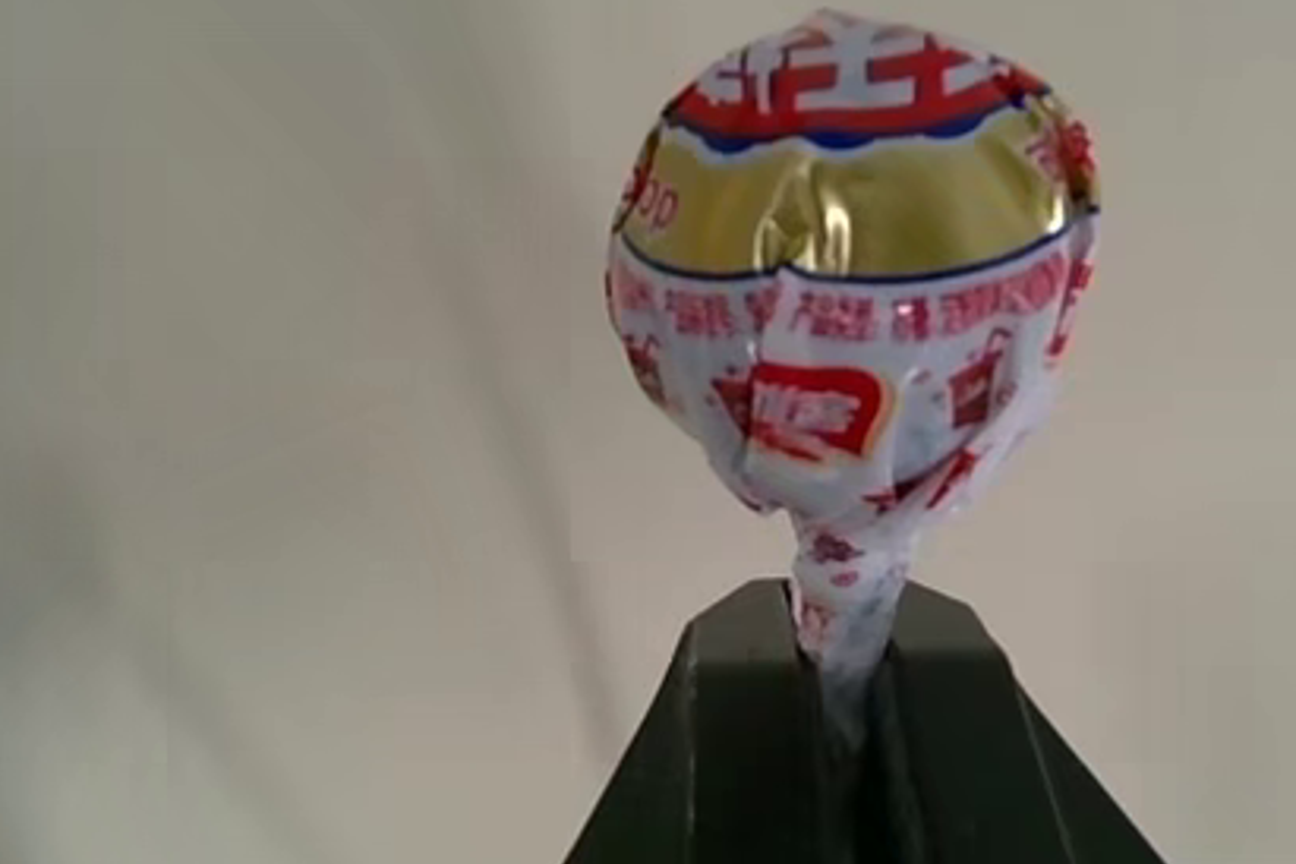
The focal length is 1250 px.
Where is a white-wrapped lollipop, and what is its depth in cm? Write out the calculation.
Location: (843, 275)
Opposite edges: (631, 176), (1017, 439)
Size in the image = √((1017 − 631)² + (439 − 176)²) = 467 px
Actual size ≈ 2.9 cm
Depth = focal length × actual size / size in the image = 1250 × 2.9 / 467 = 7.8 cm
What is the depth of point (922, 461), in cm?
7.4
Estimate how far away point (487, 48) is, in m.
0.126
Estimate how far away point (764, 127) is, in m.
0.075
